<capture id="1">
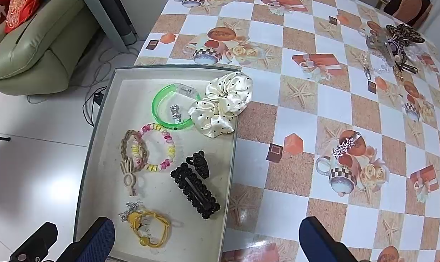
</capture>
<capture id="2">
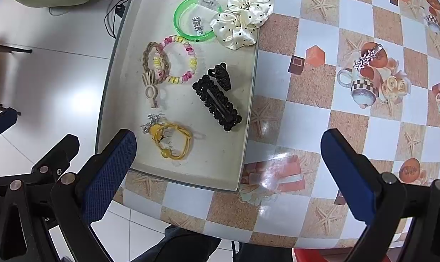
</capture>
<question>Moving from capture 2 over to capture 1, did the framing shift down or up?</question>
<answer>up</answer>
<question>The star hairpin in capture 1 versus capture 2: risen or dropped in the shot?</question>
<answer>dropped</answer>
